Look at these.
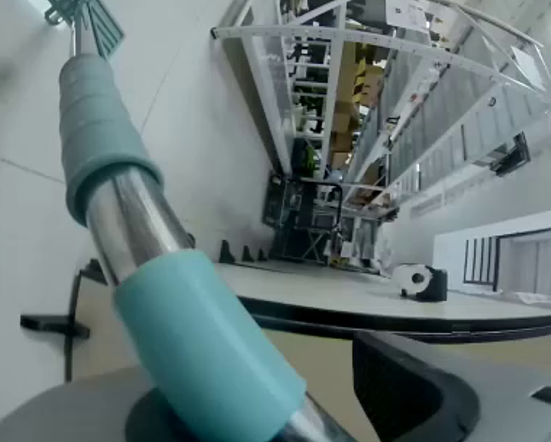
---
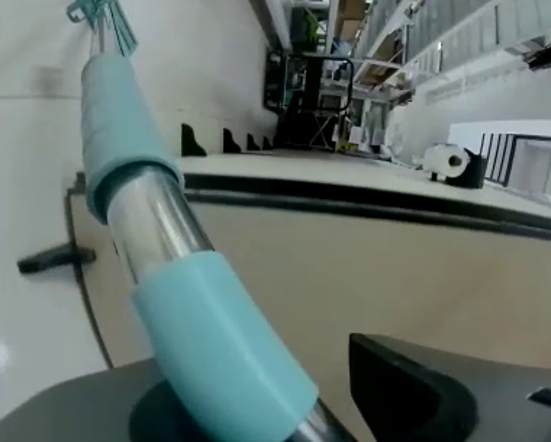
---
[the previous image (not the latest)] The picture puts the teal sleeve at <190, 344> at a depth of 0.06 meters.
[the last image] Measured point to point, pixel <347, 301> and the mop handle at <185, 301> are 0.30 meters apart.
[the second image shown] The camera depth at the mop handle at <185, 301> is 0.05 meters.
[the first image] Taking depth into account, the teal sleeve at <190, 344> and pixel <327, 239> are 3.12 meters apart.
